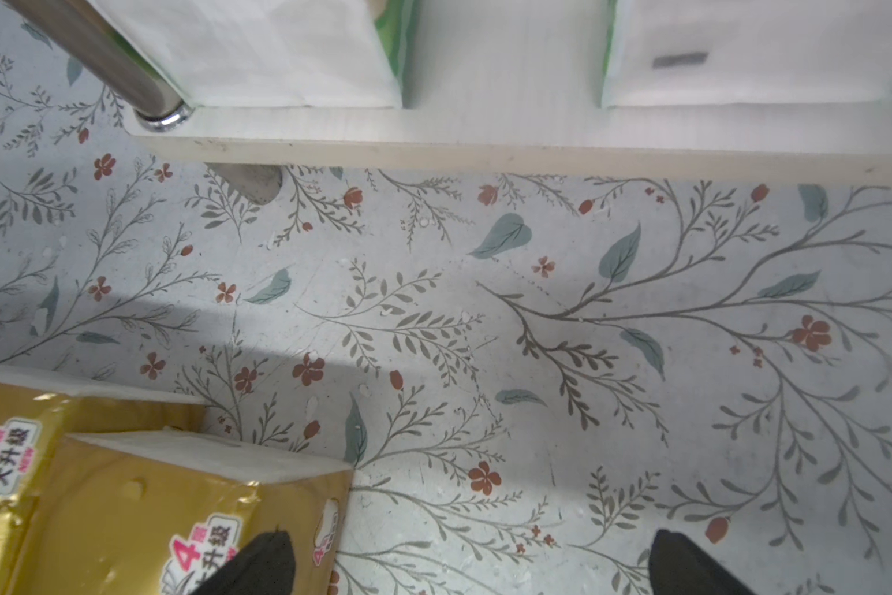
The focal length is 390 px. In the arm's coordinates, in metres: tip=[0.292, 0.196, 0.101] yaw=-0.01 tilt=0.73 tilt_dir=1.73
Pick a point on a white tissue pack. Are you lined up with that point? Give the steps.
White tissue pack: pixel (238, 51)
Going straight down, the gripper lands at: (501, 505)
Error right in the picture ≈ -0.079 m
Error up in the picture ≈ 0.145 m
Picture right, in the arm's axes = (cos(yaw), sin(yaw)) = (cos(-0.01), sin(-0.01)) = (1.000, -0.010)
Picture up, in the arm's axes = (-sin(yaw), cos(yaw)) = (0.010, 1.000)
Move = error right × picture right + error up × picture up = -0.079 × (1.000, -0.010) + 0.145 × (0.010, 1.000) = (-0.078, 0.146) m
Target = tip + move = (0.292, 0.196) + (-0.078, 0.146) = (0.214, 0.342) m
Length of the move = √((-0.078)² + 0.146²) = 0.166 m
Lined up (within 0.02 m)? 0.166 ≥ 0.02, so no
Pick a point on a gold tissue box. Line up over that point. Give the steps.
Gold tissue box: pixel (153, 506)
Going straight down, the gripper lands at: (501, 505)
Error right in the picture ≈ -0.110 m
Error up in the picture ≈ 0.006 m
Picture right, in the arm's axes = (cos(yaw), sin(yaw)) = (cos(-0.01), sin(-0.01)) = (1.000, -0.010)
Picture up, in the arm's axes = (-sin(yaw), cos(yaw)) = (0.010, 1.000)
Move = error right × picture right + error up × picture up = -0.110 × (1.000, -0.010) + 0.006 × (0.010, 1.000) = (-0.110, 0.007) m
Target = tip + move = (0.292, 0.196) + (-0.110, 0.007) = (0.182, 0.203) m
Length of the move = √((-0.110)² + 0.007²) = 0.110 m
Lined up to begin with (within 0.02 m)? 0.110 ≥ 0.02, so no
